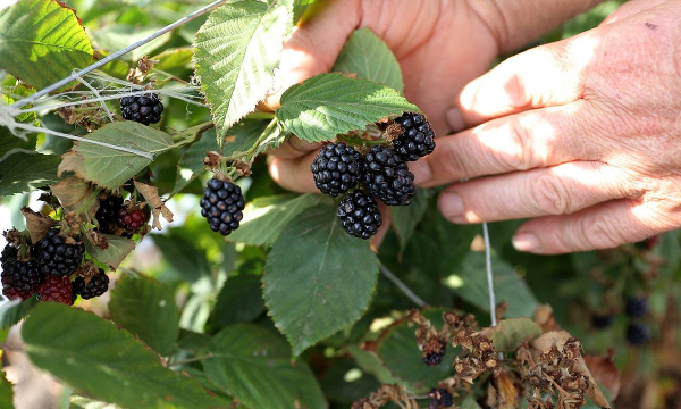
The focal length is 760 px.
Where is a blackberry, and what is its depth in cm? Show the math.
Location: (387, 176)
Endpoints: (369, 151), (408, 205)
Apparent size = √((408 − 369)² + (205 − 151)²) = 67 px
Physical size ≈ 2.6 cm
Distance = focal length × physical size ÷ apparent size = 760 × 2.6 ÷ 67 = 29.5 cm
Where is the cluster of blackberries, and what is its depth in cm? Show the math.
Location: (372, 174)
Endpoints: (337, 213), (430, 127)
Apparent size = √((430 − 337)² + (213 − 127)²) = 127 px
Physical size ≈ 5.0 cm
Distance = focal length × physical size ÷ apparent size = 760 × 5.0 ÷ 127 = 29.9 cm
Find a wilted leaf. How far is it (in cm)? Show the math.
Location: (154, 203)
Endpoints: (140, 182), (168, 222)
Apparent size = √((168 − 140)² + (222 − 182)²) = 49 px
Physical size ≈ 1.8 cm
Distance = focal length × physical size ÷ apparent size = 760 × 1.8 ÷ 49 = 27.9 cm
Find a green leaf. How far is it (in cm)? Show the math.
Location: (318, 277)
Endpoints: (299, 355), (331, 206)
Apparent size = √((331 − 299)² + (355 − 206)²) = 152 px
Physical size ≈ 6.9 cm
Distance = focal length × physical size ÷ apparent size = 760 × 6.9 ÷ 152 = 34.5 cm
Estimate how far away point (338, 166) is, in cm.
29.1
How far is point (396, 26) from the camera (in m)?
0.38
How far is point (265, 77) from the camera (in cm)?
29.7
